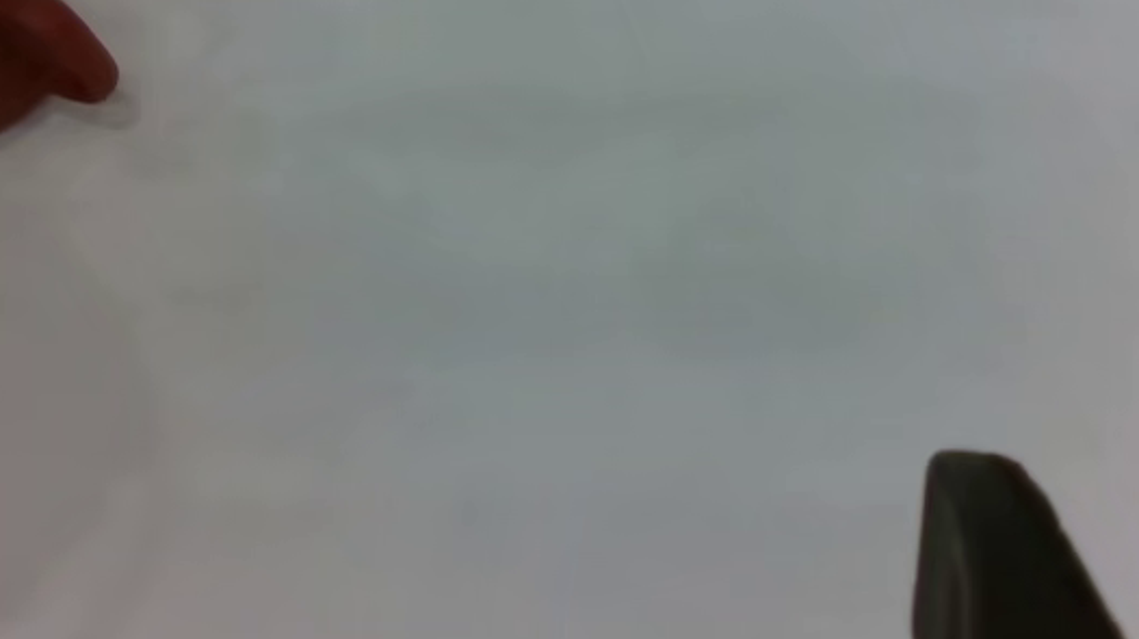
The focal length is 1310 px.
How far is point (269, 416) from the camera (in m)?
0.493
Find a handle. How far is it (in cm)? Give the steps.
Pixel: (35, 20)
Endpoints: (36, 62), (81, 21)
Size in pixels = √((81 − 36)² + (62 − 21)²) = 61 px
Physical size ≈ 2.3 cm
Distance from the camera = focal length × physical size ÷ size in pixels = 1310 × 2.3 ÷ 61 = 49.4 cm
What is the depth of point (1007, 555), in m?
0.102
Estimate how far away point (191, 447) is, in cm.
48.7
